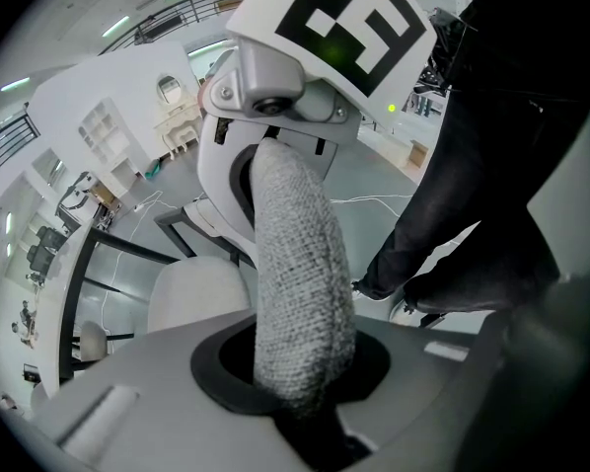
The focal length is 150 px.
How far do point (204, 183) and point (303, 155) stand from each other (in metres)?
0.077

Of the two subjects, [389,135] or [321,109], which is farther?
[389,135]

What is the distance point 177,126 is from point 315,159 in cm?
352.6

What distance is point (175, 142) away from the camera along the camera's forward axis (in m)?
2.176

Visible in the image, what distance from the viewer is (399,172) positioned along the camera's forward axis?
4.122 feet

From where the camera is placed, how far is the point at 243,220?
0.377 ft

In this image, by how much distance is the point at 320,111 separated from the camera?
3.11 inches

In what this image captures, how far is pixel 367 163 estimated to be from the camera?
134.7 centimetres

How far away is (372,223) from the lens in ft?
3.225

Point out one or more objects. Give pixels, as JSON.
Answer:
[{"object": "seat", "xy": [196, 289]}]

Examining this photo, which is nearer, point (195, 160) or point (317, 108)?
point (317, 108)

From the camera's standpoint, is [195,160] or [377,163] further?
[195,160]

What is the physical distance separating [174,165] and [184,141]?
0.716 m

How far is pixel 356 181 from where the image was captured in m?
1.215

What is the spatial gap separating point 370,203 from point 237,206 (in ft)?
3.832

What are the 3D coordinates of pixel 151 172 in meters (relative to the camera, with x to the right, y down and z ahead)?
(-2.920, -1.315, 2.099)

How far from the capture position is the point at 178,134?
2.075m

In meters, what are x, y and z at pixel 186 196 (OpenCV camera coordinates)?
(-1.268, -0.474, 1.458)
